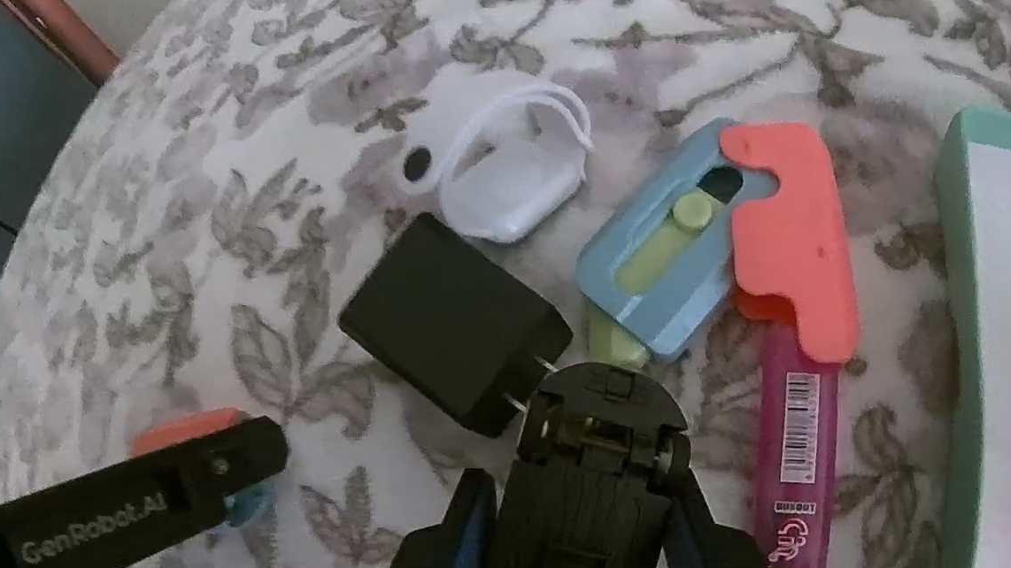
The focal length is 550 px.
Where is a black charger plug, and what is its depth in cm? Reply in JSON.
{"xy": [446, 326], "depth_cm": 13.5}
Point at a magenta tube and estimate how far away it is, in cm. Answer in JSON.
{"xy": [800, 442], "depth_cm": 11.8}
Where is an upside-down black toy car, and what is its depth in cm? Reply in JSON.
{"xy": [597, 425], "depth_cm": 11.1}
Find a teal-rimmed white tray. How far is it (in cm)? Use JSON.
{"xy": [956, 248], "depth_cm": 11.5}
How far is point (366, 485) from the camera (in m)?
0.155
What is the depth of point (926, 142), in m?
0.142
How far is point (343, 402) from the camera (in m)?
0.167
